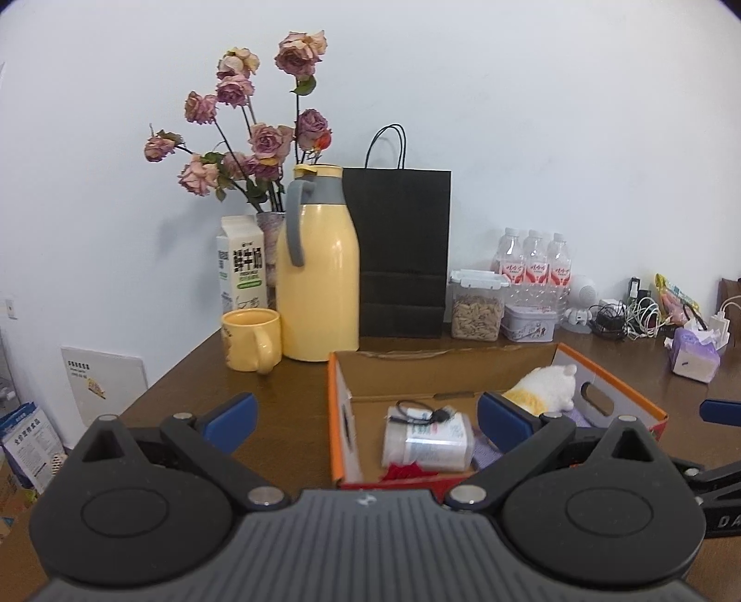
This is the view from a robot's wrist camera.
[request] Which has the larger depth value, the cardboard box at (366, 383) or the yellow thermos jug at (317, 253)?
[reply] the yellow thermos jug
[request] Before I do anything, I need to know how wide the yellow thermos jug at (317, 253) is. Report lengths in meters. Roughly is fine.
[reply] 0.13 m
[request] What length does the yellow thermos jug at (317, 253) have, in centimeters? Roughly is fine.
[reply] 31 cm
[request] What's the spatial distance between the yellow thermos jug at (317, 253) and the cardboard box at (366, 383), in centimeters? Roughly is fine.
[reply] 21 cm
